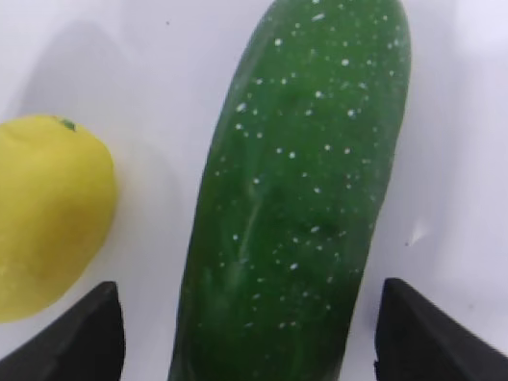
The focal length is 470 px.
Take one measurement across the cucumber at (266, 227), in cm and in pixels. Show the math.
Real size ≈ 4.0 cm
Edges: (196, 211), (368, 250)
Size in pixels = √((368 - 196)² + (250 - 211)²) = 176 px
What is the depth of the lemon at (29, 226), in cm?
13.6
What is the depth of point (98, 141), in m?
0.150
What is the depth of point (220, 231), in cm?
10.0
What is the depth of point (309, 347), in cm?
9.9
